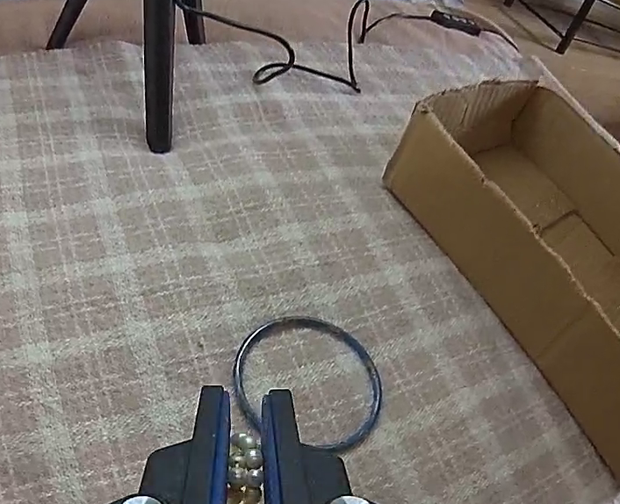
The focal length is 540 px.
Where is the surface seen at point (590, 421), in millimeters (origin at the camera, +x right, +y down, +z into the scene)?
(158, 91, 262)

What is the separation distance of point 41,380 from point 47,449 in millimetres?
31

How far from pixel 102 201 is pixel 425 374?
0.621 feet

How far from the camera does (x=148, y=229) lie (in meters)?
0.27

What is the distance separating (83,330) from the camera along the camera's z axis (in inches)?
8.73

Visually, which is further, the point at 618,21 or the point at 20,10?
the point at 618,21

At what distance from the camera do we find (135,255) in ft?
0.84

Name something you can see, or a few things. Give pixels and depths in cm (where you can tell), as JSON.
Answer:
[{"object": "pearl necklace", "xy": [244, 466]}, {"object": "cardboard box", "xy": [573, 258]}, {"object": "dark blue bangle", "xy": [307, 383]}, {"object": "black tripod", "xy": [162, 3], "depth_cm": 28.0}]

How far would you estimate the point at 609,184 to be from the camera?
373mm

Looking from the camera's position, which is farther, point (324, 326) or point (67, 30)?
point (67, 30)

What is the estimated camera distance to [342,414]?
0.24m

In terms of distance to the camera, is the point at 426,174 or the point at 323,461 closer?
the point at 323,461

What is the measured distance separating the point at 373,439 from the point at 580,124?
0.975 feet

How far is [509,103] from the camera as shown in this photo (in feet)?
1.27

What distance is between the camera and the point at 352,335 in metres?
0.27

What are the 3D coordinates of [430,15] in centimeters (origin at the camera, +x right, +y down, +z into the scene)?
(14.3, -26.8, 56.8)

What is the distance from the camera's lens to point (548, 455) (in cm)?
25.3

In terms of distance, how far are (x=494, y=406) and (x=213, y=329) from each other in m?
0.15
